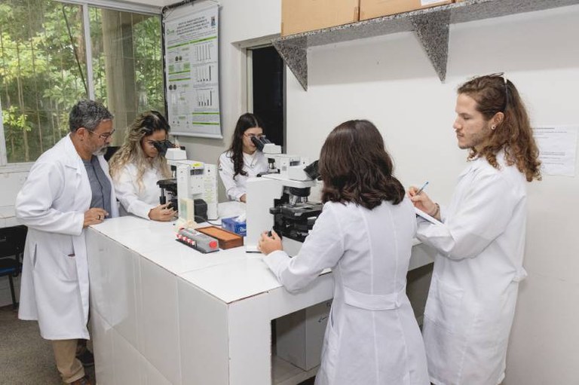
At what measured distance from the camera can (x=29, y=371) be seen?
2.50 metres

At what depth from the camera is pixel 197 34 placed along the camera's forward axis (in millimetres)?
3639

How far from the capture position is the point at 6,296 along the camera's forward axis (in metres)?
3.39

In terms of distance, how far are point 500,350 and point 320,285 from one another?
66 cm

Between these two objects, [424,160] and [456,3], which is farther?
[424,160]

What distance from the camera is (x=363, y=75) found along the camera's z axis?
2414 mm

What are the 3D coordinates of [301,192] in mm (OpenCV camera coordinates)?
(47, 0, 1650)

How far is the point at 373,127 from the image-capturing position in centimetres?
128

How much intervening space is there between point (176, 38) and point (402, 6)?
259 cm

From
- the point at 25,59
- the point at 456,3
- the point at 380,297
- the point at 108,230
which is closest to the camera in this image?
the point at 380,297

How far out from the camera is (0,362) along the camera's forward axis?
260 cm

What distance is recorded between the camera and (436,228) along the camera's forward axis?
4.83 feet

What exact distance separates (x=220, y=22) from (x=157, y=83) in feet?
3.40

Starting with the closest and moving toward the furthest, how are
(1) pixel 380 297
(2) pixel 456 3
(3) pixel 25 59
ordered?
(1) pixel 380 297 → (2) pixel 456 3 → (3) pixel 25 59

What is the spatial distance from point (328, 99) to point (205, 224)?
1087 mm

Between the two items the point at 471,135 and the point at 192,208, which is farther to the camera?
the point at 192,208

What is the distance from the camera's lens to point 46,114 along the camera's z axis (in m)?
3.53

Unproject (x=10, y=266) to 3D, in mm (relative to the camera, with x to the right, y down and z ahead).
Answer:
(-2003, 530, 3102)

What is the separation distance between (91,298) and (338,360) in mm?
1369

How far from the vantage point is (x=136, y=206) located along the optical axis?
2291 millimetres

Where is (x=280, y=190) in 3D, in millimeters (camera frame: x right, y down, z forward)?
(-38, -6, 1735)

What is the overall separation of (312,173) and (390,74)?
98 centimetres

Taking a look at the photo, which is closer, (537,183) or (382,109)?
(537,183)
